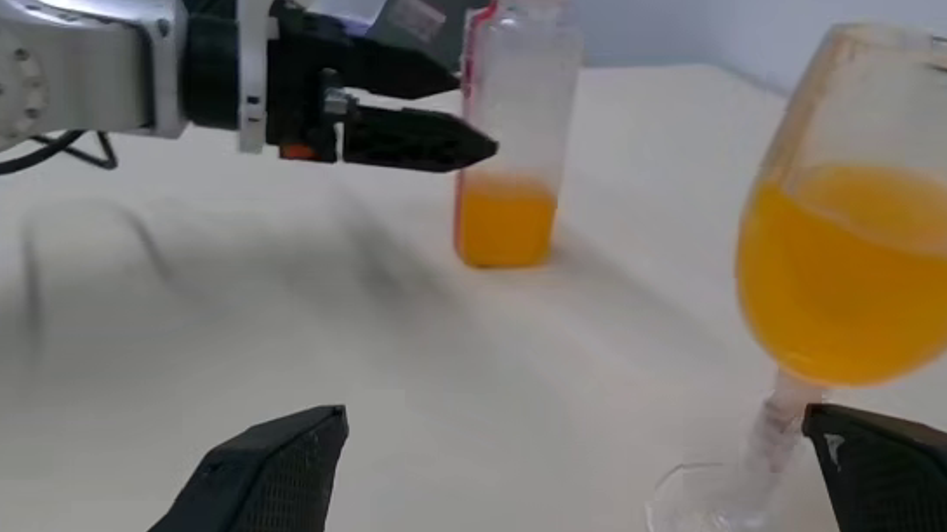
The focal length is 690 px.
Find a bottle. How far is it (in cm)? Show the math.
Pixel: (522, 61)
Edge pixels: (464, 101), (571, 114)
Apparent size = sqrt((571 - 464)^2 + (114 - 101)^2) = 108 px
Real size ≈ 5.5 cm
Distance = focal length * real size / apparent size = 690 * 5.5 / 108 = 35.1 cm
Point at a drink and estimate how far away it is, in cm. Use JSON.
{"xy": [860, 279], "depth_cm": 17.0}
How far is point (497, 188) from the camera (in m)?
0.36
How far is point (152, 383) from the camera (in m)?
0.29
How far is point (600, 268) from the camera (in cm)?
41.2
